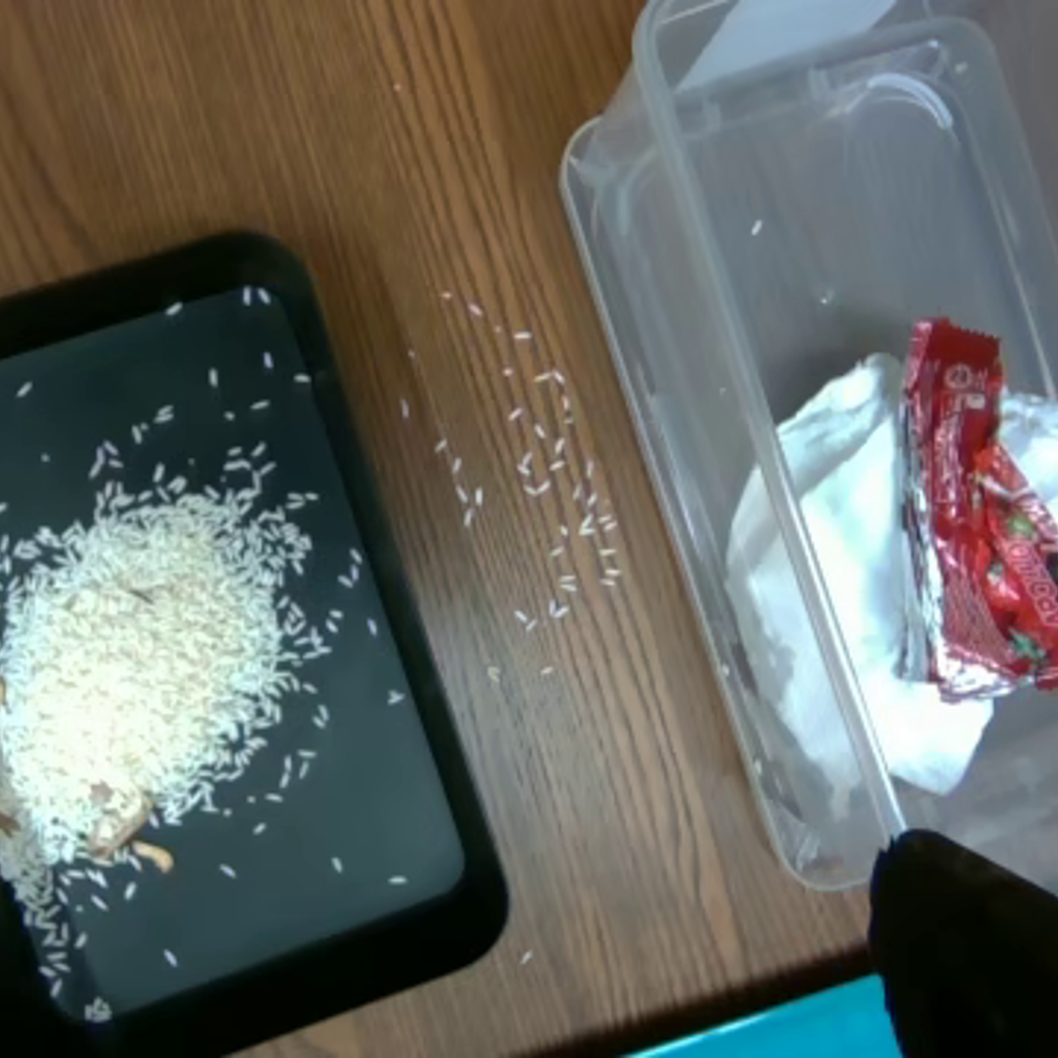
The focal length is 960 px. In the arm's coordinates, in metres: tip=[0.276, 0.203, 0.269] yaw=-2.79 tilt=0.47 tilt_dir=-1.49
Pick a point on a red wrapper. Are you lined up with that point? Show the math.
Red wrapper: pixel (994, 515)
Going straight down, the gripper lands at: (324, 615)
Error right in the picture ≈ 0.231 m
Error up in the picture ≈ 0.041 m
Picture right, in the arm's axes = (cos(yaw), sin(yaw)) = (cos(-2.79), sin(-2.79)) = (-0.939, -0.344)
Picture up, in the arm's axes = (-sin(yaw), cos(yaw)) = (0.344, -0.939)
Move = error right · picture right + error up · picture up = 0.231 · (-0.939, -0.344) + 0.041 · (0.344, -0.939) = (-0.203, -0.118) m
Target = tip + move = (0.276, 0.203) + (-0.203, -0.118) = (0.073, 0.085) m
Length of the move = √((-0.203)² + (-0.118)²) = 0.235 m
Lined up (within 0.02 m)? 0.235 ≥ 0.02, so no
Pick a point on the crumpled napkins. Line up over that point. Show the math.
Crumpled napkins: pixel (856, 530)
Going straight down, the gripper lands at: (324, 615)
Error right in the picture ≈ 0.192 m
Error up in the picture ≈ 0.036 m
Picture right, in the arm's axes = (cos(yaw), sin(yaw)) = (cos(-2.79), sin(-2.79)) = (-0.939, -0.344)
Picture up, in the arm's axes = (-sin(yaw), cos(yaw)) = (0.344, -0.939)
Move = error right · picture right + error up · picture up = 0.192 · (-0.939, -0.344) + 0.036 · (0.344, -0.939) = (-0.168, -0.100) m
Target = tip + move = (0.276, 0.203) + (-0.168, -0.100) = (0.108, 0.103) m
Length of the move = √((-0.168)² + (-0.100)²) = 0.196 m
Lined up already (within 0.02 m)? 0.196 ≥ 0.02, so no
